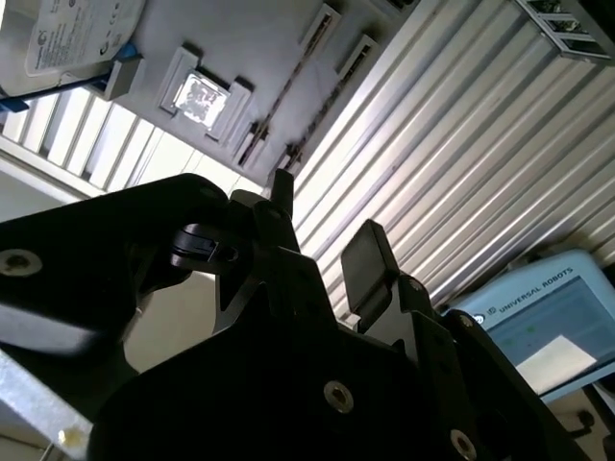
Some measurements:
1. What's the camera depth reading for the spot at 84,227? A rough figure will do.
Approx. 3 in.
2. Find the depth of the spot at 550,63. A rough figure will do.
Approx. 12 in.
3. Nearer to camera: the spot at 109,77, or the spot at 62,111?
The spot at 109,77.
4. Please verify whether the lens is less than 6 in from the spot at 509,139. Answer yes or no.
No.
